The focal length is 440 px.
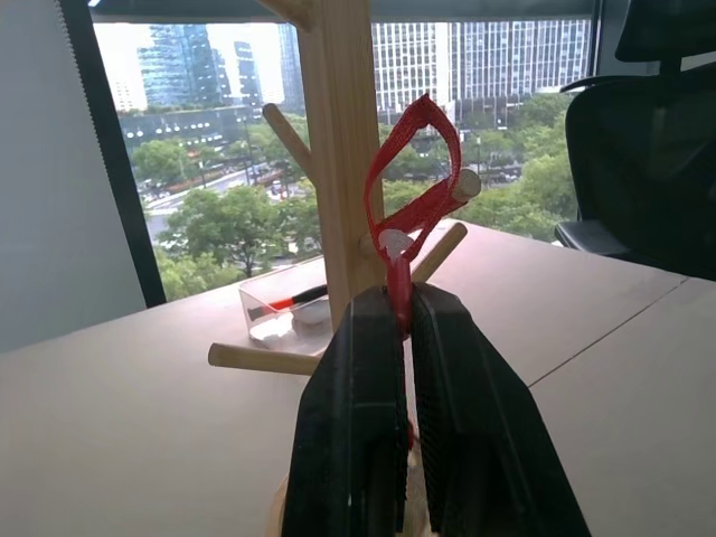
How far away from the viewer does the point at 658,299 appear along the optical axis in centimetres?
49.5

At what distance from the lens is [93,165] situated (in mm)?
694

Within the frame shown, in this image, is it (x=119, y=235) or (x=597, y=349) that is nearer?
(x=597, y=349)

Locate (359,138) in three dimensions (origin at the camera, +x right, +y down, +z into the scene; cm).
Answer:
(0.1, -5.0, 16.6)

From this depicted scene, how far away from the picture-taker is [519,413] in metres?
0.064

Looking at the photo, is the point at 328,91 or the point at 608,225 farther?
the point at 608,225

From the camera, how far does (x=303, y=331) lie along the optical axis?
485mm

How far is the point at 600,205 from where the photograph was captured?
0.947 metres

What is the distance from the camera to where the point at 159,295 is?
786 millimetres

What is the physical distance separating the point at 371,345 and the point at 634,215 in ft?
3.306

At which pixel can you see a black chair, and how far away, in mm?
(659, 124), 879 mm

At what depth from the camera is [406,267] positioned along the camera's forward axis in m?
0.099

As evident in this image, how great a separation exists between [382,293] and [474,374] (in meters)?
0.030

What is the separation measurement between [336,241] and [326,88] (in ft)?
0.202

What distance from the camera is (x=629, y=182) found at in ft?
2.962

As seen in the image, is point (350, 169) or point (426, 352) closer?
point (426, 352)

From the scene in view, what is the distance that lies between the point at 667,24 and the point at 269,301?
97.9 centimetres

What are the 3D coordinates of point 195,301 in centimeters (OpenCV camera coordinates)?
(-23.5, 4.5, 63.5)
